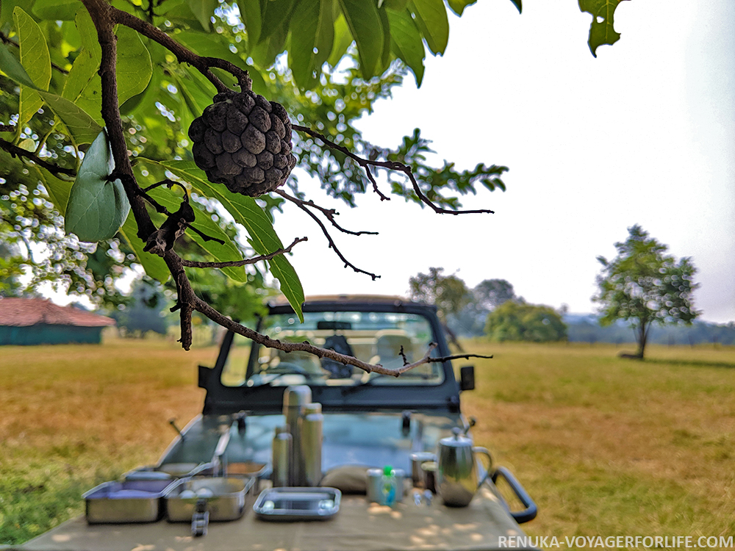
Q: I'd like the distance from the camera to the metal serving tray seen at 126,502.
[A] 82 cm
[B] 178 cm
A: B
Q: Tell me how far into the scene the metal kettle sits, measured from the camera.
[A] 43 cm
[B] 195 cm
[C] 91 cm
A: B
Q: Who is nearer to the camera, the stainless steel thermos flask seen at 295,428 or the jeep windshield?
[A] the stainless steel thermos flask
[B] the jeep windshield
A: A
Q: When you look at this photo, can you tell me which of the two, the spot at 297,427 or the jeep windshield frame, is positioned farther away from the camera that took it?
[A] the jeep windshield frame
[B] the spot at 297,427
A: A
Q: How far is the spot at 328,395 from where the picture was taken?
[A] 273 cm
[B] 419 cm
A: A
